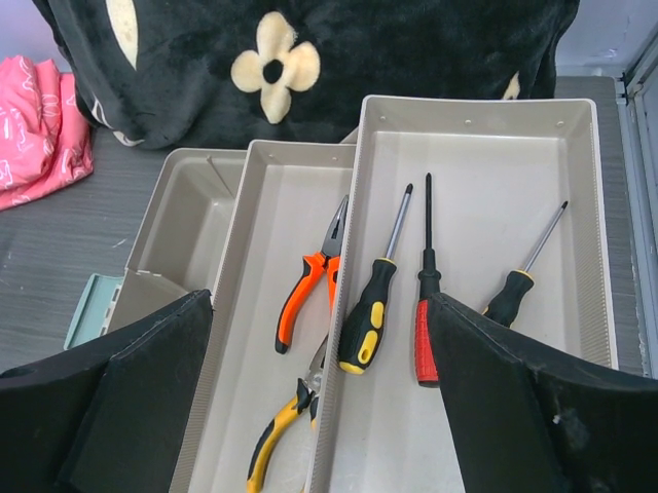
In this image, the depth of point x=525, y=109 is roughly 30.4 centimetres.
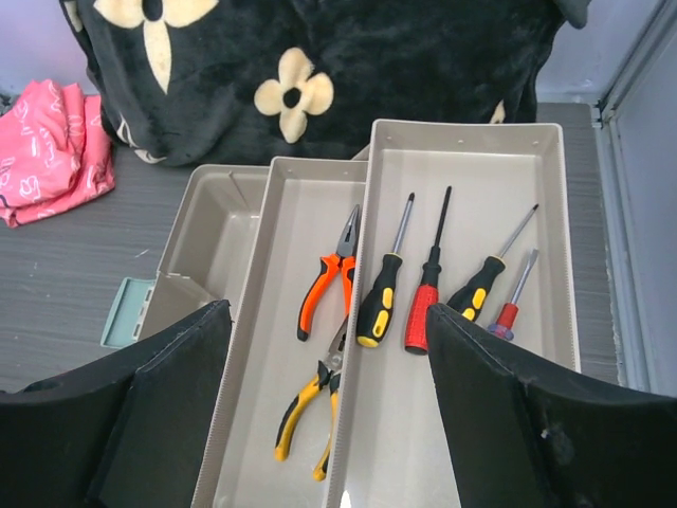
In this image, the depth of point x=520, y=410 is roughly 7.4 centimetres.
